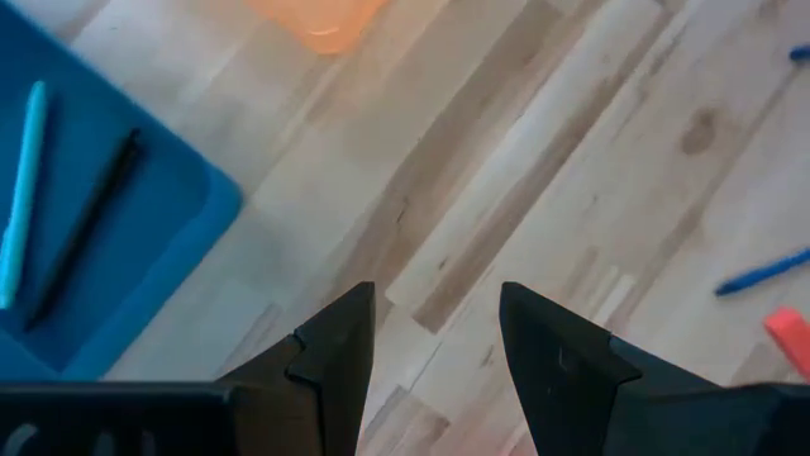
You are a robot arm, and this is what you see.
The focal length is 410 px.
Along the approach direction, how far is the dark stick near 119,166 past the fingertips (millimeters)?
166 millimeters
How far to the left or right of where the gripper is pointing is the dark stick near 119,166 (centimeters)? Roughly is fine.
left 20 centimeters
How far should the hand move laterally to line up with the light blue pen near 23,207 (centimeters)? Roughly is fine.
left 26 centimeters
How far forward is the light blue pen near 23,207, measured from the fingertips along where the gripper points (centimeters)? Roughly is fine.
15 centimeters
